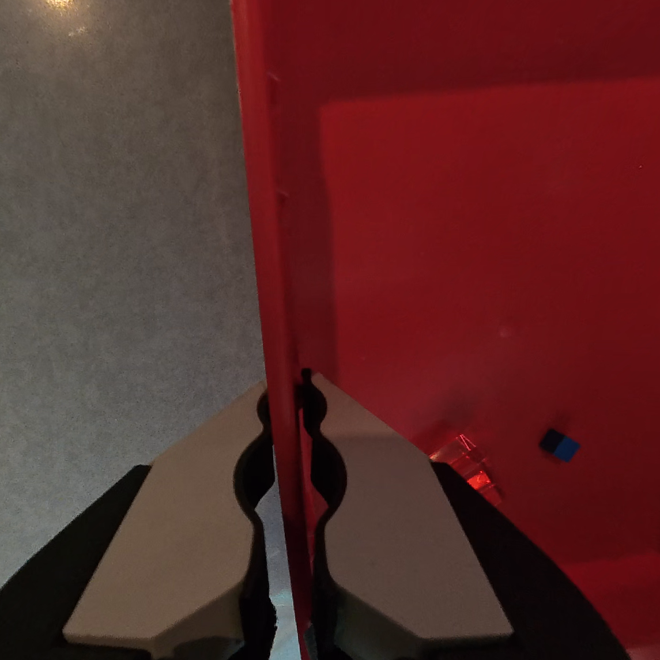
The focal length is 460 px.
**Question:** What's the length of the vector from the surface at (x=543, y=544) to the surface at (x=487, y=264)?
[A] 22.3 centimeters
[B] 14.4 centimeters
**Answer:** B

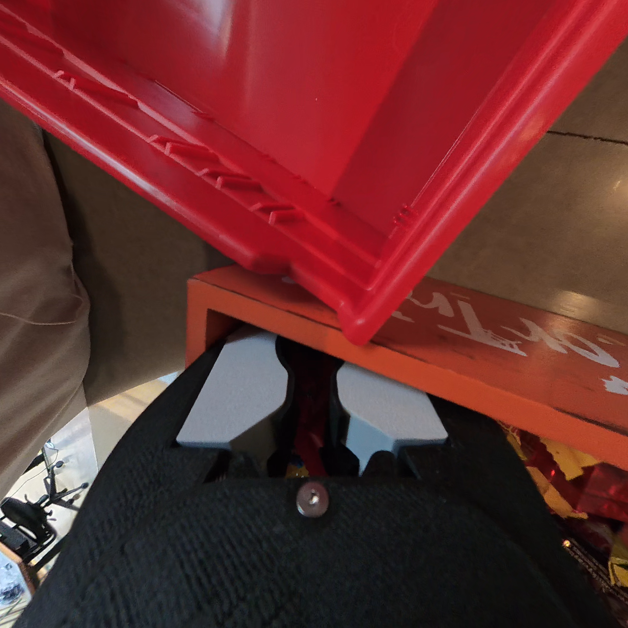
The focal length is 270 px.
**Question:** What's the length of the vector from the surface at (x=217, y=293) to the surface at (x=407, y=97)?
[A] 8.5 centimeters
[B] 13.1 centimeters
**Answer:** B

